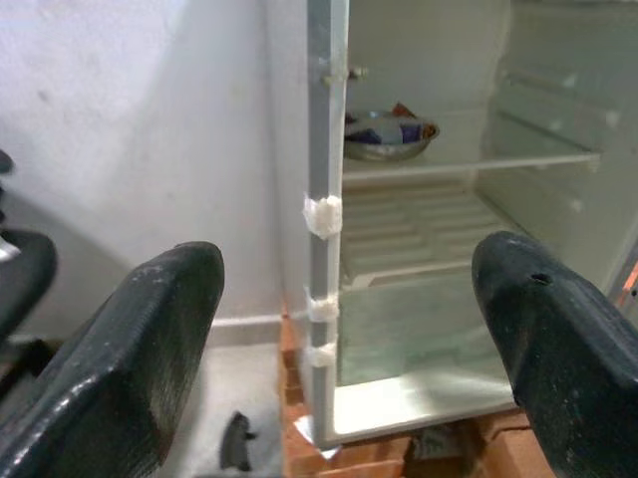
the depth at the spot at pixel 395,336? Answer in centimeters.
68.1 cm, roughly.

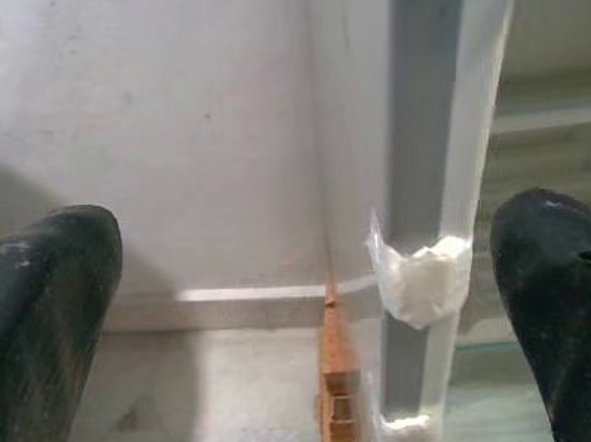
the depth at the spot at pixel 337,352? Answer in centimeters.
74.6 cm, roughly.

